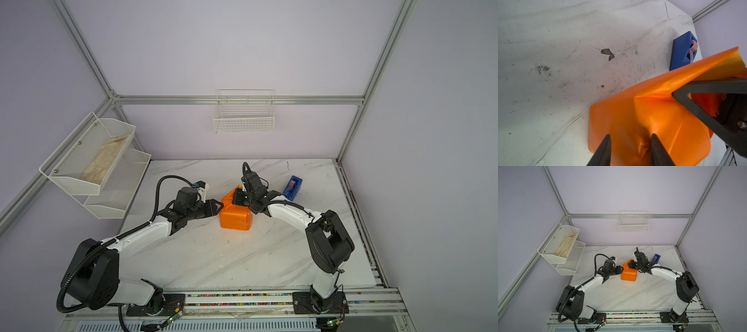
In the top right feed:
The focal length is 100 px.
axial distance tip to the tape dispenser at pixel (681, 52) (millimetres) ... 306
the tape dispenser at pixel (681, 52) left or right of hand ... right
